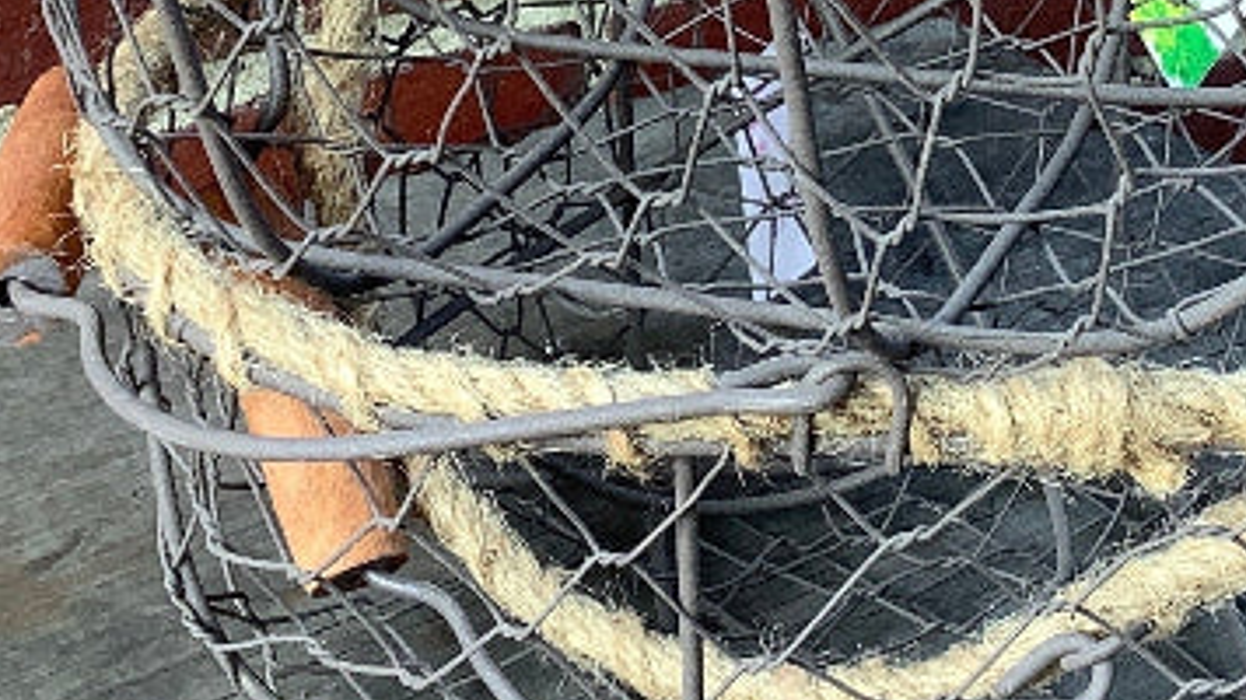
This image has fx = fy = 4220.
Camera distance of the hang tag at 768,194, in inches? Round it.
35 in, roughly.
